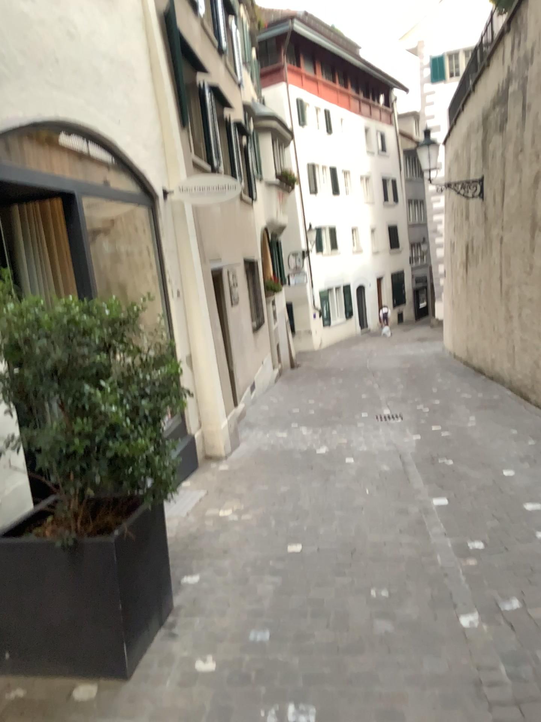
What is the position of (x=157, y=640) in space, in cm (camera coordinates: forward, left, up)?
(276, 52, -130)

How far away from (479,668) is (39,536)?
1.89m

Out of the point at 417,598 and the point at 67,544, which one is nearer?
the point at 67,544

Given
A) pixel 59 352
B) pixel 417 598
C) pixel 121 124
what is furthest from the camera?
pixel 121 124

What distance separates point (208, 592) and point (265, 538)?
2.51 ft

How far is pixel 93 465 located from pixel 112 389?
0.32m

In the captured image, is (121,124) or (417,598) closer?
(417,598)

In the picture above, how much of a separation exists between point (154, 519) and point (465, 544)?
1.93 meters

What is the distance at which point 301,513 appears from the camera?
435cm

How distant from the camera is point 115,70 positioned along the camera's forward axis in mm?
4812

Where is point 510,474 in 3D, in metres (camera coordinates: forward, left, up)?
(4.82, -1.92, -0.92)

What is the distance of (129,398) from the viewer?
2.55 metres

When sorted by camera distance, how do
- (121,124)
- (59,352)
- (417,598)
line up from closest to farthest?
(59,352) → (417,598) → (121,124)

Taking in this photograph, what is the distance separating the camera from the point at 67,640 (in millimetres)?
2521

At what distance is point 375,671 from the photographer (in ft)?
8.00

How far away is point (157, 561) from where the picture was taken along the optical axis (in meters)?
2.86

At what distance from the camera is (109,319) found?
101 inches

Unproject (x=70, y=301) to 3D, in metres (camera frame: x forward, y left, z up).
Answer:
(2.51, 0.84, 0.24)

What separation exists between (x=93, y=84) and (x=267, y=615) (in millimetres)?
3724

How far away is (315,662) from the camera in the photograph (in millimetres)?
2518

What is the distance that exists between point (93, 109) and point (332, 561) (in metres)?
3.44

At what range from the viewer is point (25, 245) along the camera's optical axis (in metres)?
4.41

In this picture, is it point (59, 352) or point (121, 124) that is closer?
point (59, 352)
